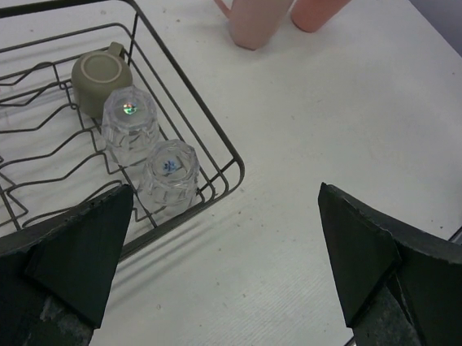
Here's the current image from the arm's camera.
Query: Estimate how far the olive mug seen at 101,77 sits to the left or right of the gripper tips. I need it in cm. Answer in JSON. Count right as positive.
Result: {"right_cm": -13.3}
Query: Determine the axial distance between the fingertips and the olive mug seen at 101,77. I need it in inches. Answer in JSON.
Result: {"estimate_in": 7.6}
